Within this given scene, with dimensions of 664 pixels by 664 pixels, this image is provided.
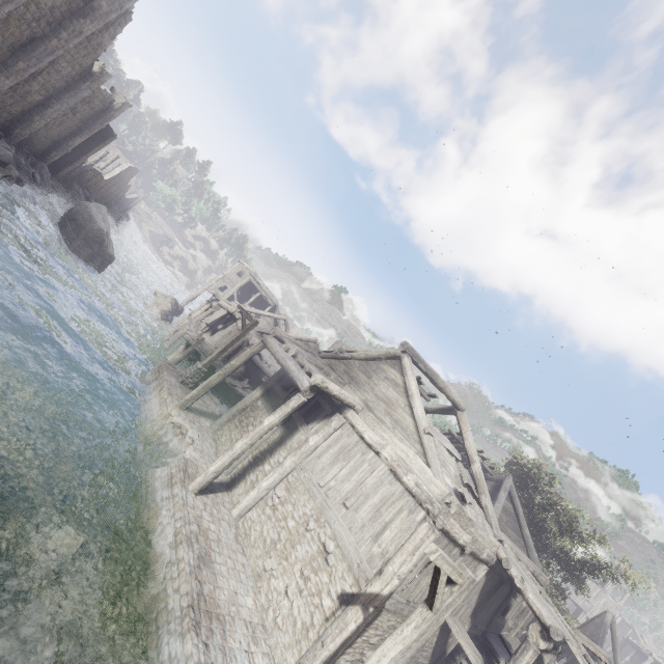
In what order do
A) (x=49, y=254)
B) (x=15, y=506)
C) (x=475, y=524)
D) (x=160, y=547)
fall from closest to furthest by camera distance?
(x=15, y=506), (x=160, y=547), (x=475, y=524), (x=49, y=254)

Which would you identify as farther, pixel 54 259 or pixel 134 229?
pixel 134 229

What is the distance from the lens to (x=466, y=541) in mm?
9672

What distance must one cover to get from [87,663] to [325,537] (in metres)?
5.61

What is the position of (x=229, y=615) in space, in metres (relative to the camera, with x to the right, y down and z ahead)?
(-2.47, 6.86, 8.03)

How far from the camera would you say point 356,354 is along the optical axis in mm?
14008

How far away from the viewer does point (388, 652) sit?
18.4 ft

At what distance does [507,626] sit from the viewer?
16.0 metres

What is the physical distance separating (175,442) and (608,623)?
37894 mm

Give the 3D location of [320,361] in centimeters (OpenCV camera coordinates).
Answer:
(-55, 135, 1518)

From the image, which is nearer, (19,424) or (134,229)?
(19,424)

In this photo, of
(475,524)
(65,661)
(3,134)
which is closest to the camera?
(65,661)

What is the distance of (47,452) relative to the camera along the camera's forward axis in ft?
28.4

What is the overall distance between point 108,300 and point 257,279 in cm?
2049

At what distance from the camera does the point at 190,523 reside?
9273mm

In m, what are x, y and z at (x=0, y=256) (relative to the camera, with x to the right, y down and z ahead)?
(-14.35, -3.26, 14.38)

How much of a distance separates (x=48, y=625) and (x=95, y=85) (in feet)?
108

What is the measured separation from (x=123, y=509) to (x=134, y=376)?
8.78 meters

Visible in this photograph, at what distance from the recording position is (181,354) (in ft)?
66.4

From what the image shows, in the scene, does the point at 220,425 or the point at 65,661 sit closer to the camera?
the point at 65,661

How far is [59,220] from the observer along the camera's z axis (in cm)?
2647

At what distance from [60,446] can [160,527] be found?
11.7 ft

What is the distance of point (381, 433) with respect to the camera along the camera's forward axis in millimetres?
11102
